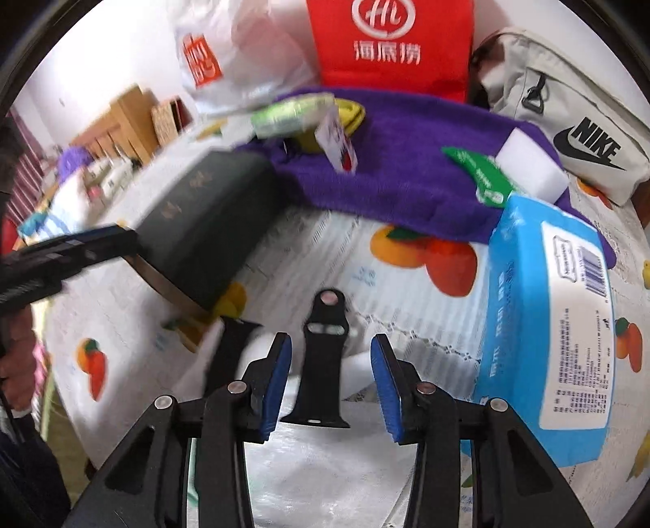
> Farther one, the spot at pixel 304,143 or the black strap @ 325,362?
The farther one is the spot at pixel 304,143.
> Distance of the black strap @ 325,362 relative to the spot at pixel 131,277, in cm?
Roughly 22.7 cm in a straight line.
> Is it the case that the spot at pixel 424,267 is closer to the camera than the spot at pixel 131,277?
yes
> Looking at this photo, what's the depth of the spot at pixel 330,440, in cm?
About 12.4 cm from the camera.
